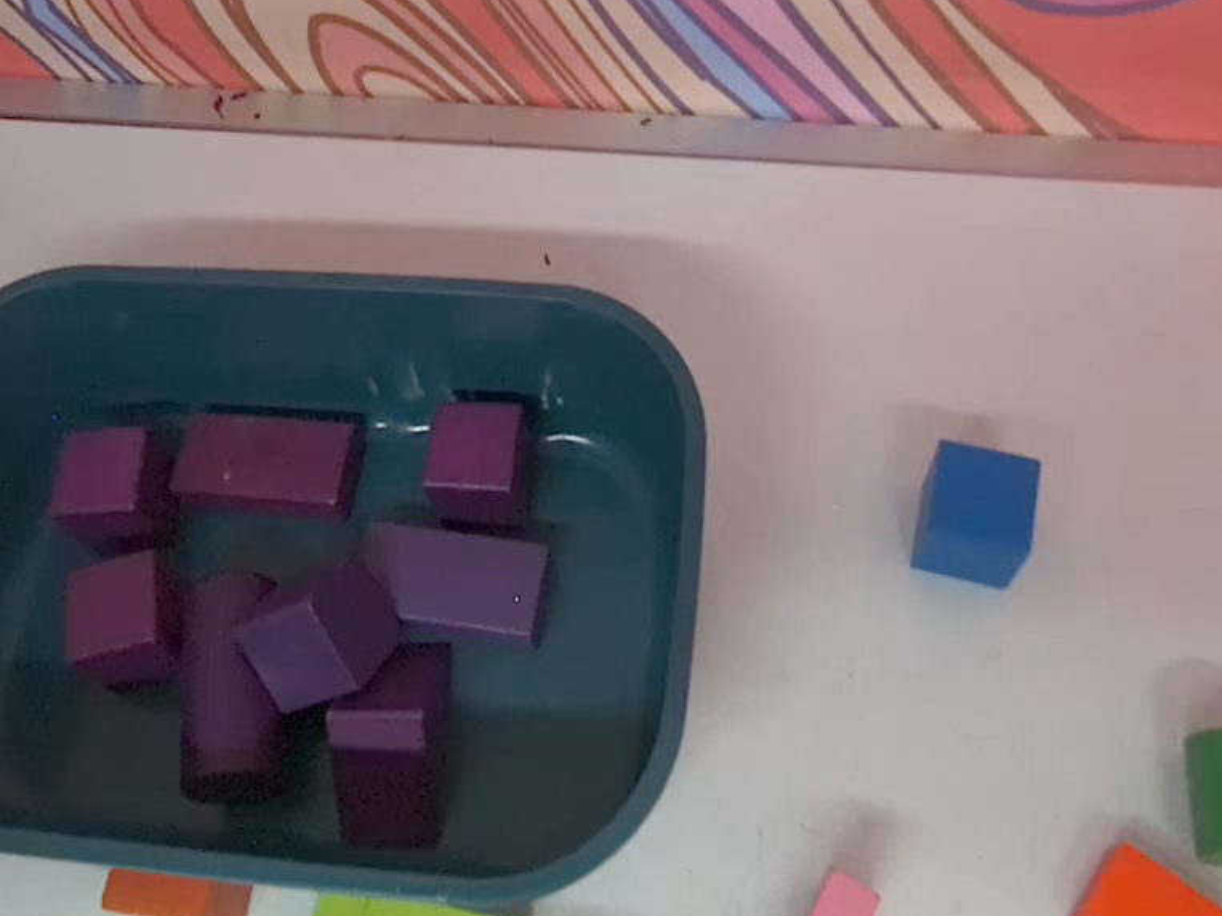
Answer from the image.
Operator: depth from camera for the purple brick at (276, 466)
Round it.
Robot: It's roughly 14 inches from the lens.
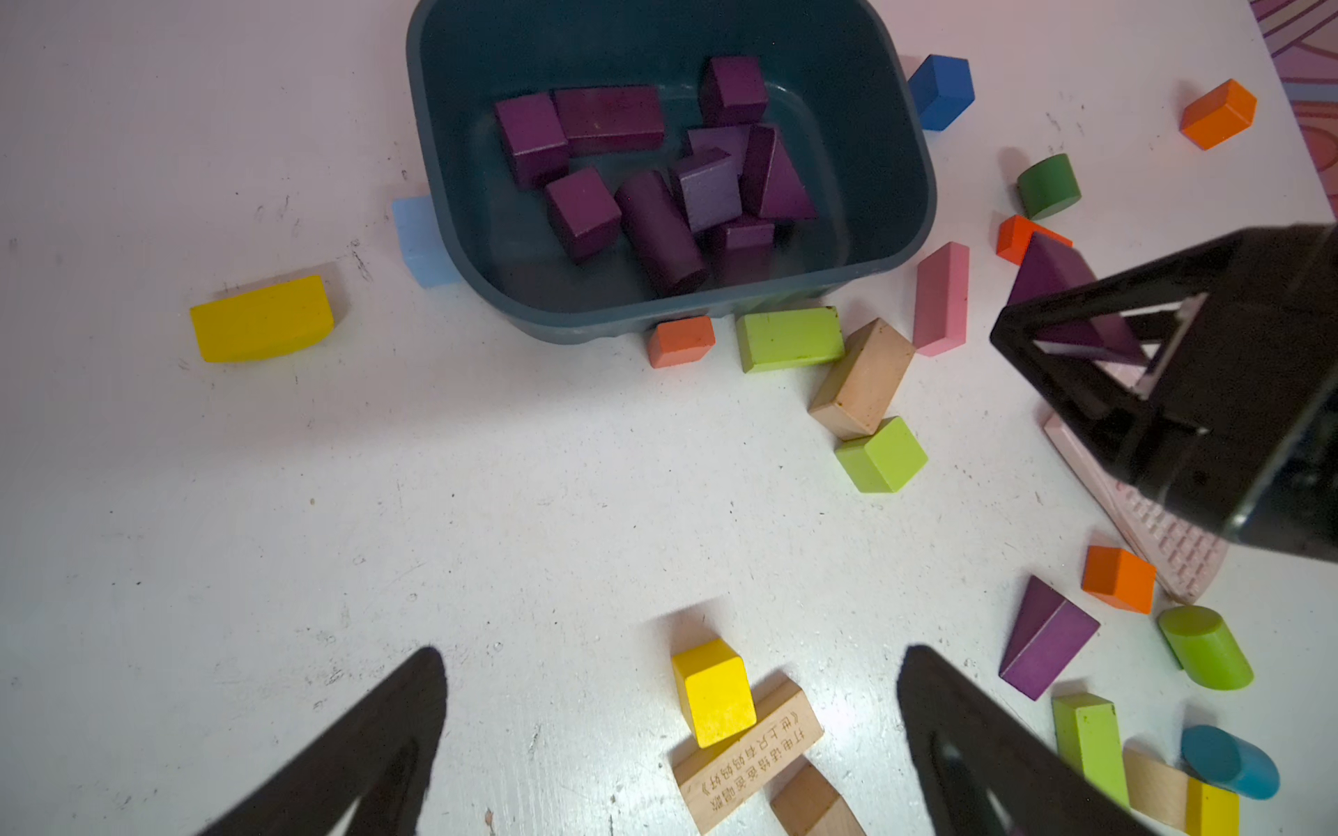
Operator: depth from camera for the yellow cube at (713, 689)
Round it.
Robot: It's roughly 8 inches from the lens.
